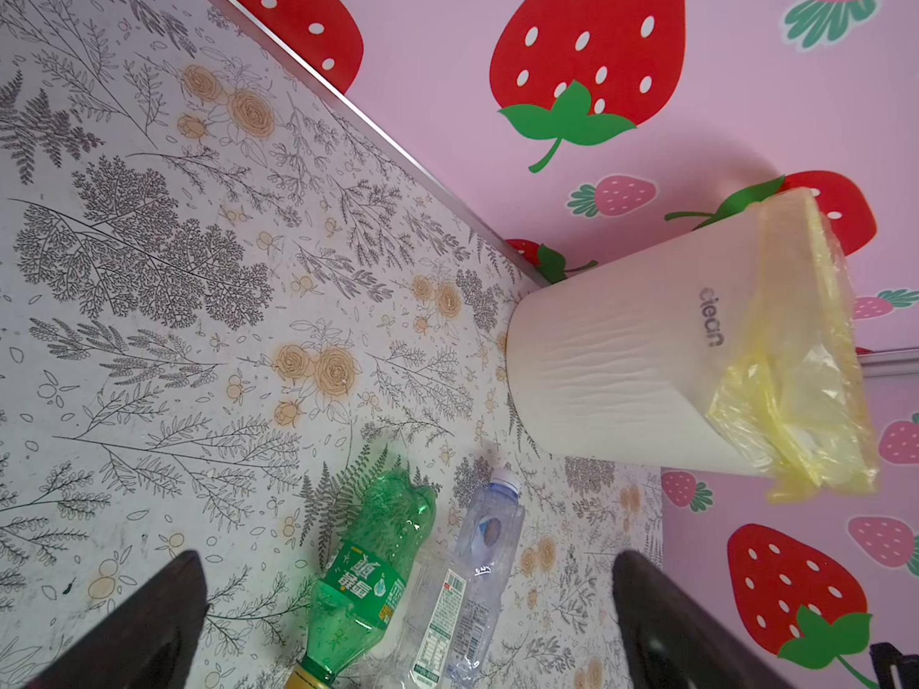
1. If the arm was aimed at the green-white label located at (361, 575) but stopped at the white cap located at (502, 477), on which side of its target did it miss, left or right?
right
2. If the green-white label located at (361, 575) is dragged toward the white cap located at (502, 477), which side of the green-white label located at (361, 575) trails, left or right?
left
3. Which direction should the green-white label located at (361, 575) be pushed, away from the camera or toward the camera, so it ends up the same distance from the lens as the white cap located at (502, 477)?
away from the camera
